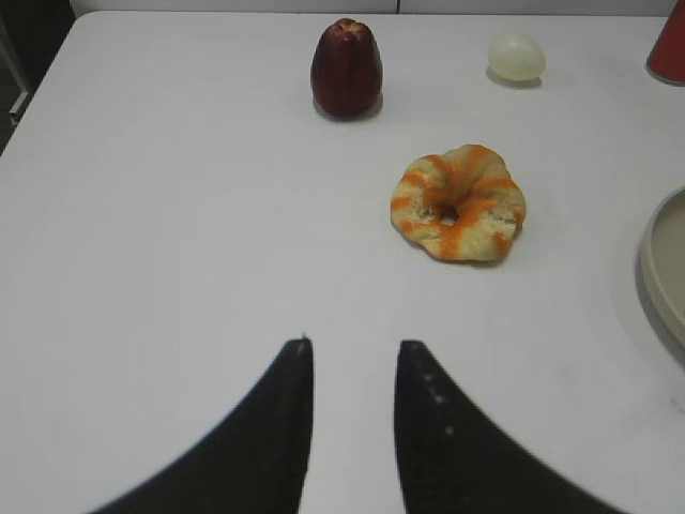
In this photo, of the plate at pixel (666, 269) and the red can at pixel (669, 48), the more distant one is the red can.
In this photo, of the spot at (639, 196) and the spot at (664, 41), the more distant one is the spot at (664, 41).
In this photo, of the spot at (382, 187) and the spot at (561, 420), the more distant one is the spot at (382, 187).
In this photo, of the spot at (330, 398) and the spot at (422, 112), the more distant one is the spot at (422, 112).
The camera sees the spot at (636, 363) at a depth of 345 mm.
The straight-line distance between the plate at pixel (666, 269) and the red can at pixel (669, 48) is 269 mm.
